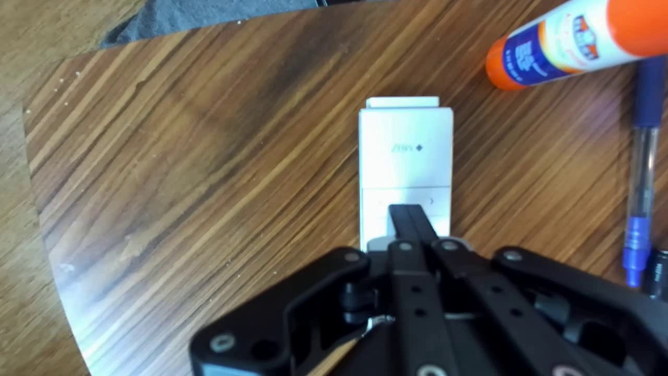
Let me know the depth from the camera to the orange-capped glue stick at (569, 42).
130 mm

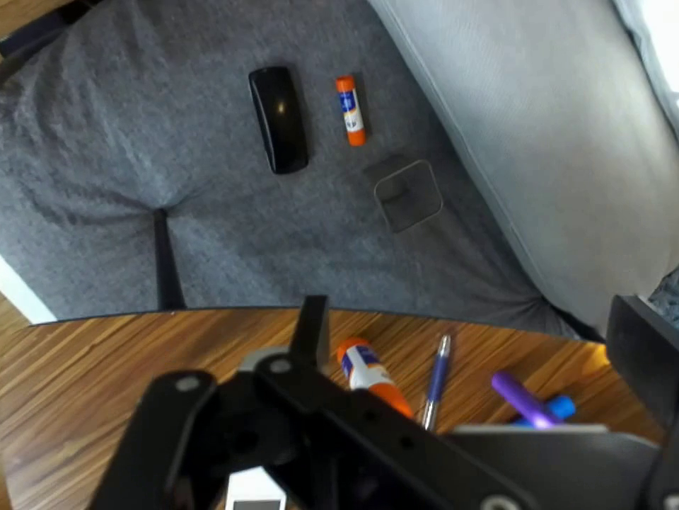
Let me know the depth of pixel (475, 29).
647 mm

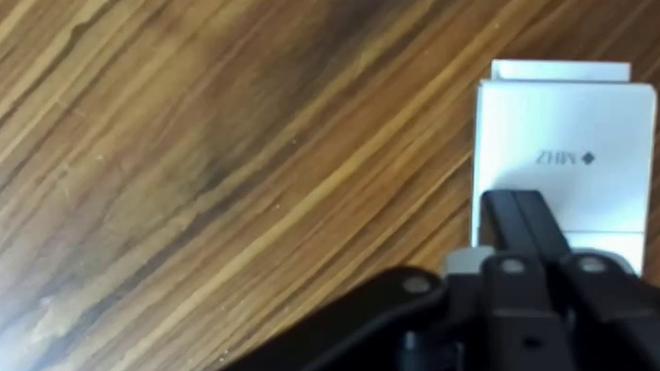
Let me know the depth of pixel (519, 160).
166 mm

